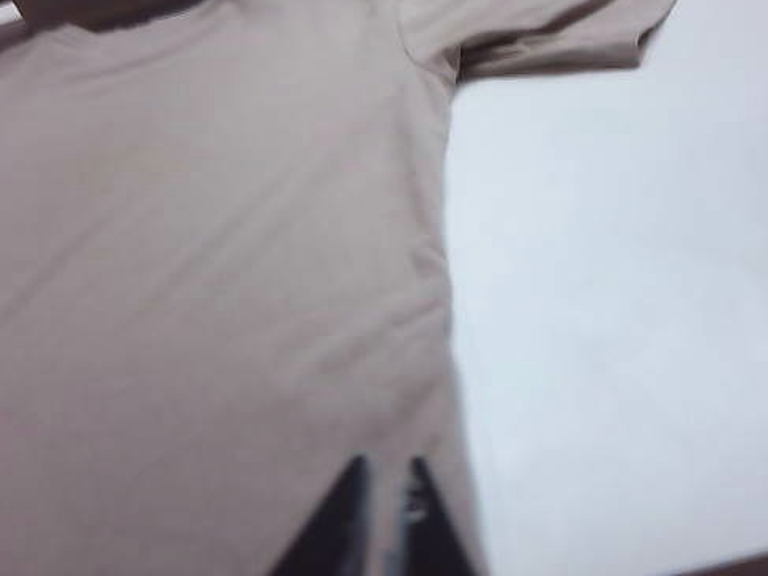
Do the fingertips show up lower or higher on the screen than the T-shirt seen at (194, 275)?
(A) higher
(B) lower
(B)
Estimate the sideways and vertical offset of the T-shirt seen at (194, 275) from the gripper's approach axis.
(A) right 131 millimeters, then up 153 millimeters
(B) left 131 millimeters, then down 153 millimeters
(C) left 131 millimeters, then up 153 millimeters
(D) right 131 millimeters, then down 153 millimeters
(B)
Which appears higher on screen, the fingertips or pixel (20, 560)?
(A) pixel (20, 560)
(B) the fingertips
(B)
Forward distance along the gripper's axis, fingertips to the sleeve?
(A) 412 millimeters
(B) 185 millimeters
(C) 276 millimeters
(A)
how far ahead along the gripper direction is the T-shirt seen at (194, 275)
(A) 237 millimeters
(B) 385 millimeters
(A)
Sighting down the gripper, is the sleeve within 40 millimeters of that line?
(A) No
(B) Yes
(A)
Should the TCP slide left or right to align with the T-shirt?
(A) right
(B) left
(B)
